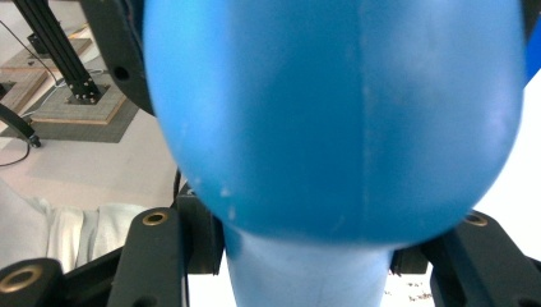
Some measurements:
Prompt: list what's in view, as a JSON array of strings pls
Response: ["large smooth rounded object", "gripper parts", "white cloth", "post on a base plate", "cables", "flat boards"]

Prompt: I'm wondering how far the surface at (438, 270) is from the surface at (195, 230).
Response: 0.064 meters.

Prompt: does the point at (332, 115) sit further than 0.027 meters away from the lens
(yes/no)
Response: Yes.

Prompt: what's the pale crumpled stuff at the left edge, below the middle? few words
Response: white fabric

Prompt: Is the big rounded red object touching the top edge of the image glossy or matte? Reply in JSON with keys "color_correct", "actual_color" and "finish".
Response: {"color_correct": false, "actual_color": "blue", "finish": "glossy"}

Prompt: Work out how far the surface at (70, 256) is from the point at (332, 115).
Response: 0.440 meters.

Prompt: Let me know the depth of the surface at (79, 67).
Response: 1.327 meters.

